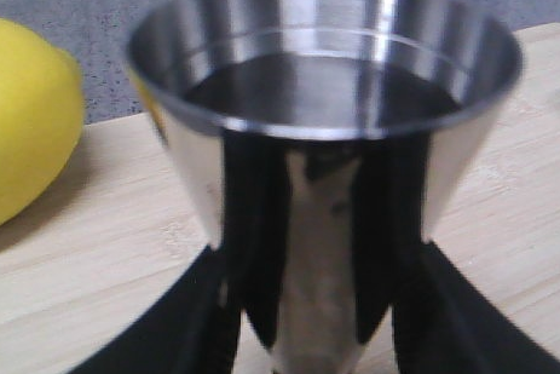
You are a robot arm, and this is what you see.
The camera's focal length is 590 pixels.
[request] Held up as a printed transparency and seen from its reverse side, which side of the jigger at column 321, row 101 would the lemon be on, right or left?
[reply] Right.
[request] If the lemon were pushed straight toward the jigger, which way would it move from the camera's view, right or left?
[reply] Right.
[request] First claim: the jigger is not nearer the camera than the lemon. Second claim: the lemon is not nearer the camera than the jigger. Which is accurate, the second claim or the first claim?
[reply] The second claim.
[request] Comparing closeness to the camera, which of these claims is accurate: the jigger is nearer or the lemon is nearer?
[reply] The jigger is nearer.
